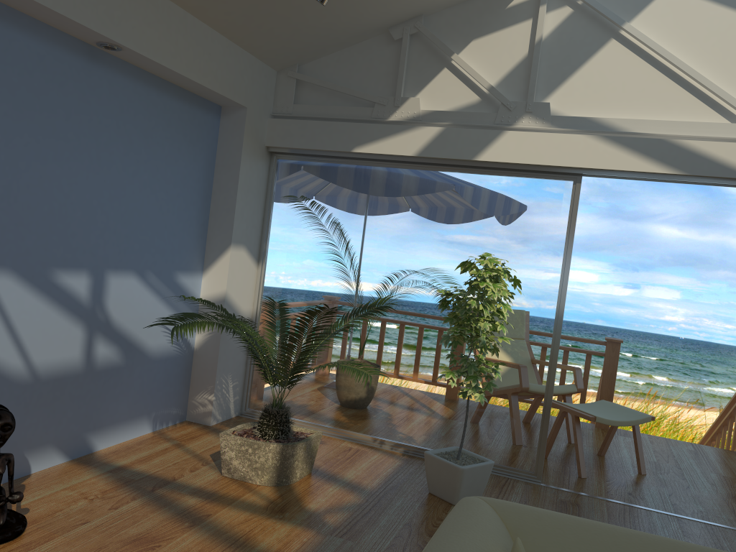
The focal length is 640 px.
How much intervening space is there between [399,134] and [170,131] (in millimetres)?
1471

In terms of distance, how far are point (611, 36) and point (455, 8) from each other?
1021 millimetres

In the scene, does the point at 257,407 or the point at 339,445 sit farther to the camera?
the point at 257,407

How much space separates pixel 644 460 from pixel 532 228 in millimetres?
1919

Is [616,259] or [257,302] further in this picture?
[616,259]

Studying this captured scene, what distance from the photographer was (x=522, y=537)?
1741 millimetres

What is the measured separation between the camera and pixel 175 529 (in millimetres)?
2829

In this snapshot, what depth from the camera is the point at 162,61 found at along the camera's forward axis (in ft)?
11.4

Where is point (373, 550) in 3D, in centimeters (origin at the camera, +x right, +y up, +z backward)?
(2, -123, -286)

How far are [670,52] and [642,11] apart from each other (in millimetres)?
308

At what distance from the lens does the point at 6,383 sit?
3.02 m

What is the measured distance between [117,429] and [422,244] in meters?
2.25

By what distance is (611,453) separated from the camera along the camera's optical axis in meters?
4.97

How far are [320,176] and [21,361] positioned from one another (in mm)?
2320

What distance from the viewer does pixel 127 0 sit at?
10.4ft

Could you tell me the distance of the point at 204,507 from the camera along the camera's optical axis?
10.2ft

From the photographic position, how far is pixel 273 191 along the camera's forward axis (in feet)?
15.5

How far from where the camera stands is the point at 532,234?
13.5ft

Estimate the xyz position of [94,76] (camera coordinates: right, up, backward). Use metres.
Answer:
(-1.41, 1.03, -3.29)

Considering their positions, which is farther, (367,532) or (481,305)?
(481,305)

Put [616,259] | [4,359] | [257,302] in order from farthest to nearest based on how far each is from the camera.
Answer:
1. [616,259]
2. [257,302]
3. [4,359]

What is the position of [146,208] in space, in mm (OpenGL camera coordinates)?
(-1318, 405, -3801)

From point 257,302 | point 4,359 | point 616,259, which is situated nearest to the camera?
point 4,359
